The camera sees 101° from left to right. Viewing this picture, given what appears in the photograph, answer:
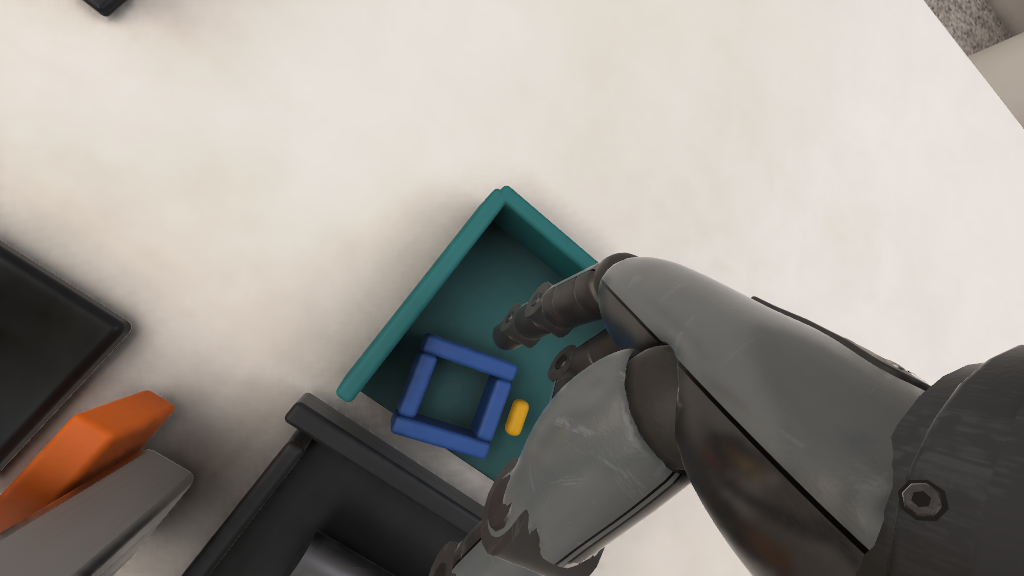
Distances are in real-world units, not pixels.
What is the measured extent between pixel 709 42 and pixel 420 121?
245mm

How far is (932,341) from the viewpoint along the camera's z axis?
1.323ft

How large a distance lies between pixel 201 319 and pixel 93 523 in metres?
0.109

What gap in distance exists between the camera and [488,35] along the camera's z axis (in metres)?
0.293

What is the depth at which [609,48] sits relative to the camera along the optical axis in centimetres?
31.9

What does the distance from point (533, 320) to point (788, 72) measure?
1.170ft

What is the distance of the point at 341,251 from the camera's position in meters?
0.262

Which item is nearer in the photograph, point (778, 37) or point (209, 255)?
point (209, 255)

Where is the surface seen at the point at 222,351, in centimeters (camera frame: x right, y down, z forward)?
(-16.3, 3.6, 24.2)

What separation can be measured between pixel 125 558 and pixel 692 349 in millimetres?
260

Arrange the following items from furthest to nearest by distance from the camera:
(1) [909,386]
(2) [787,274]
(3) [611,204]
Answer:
1. (2) [787,274]
2. (3) [611,204]
3. (1) [909,386]

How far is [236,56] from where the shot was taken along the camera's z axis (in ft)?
0.820

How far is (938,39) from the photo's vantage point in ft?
1.387

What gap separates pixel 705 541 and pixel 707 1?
424 mm

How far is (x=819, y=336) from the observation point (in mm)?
73

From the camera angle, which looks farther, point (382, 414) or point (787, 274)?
point (787, 274)

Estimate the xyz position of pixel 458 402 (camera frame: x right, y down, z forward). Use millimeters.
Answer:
(-34, 73, 274)

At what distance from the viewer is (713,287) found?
9.5 centimetres

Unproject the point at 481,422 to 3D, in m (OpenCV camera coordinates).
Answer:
(-0.018, 0.081, 0.259)

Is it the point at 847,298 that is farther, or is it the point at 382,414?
the point at 847,298

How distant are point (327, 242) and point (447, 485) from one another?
0.163 meters

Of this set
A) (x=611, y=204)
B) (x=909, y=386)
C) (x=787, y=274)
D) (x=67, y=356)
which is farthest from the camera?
(x=787, y=274)

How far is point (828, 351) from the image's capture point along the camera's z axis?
67 millimetres
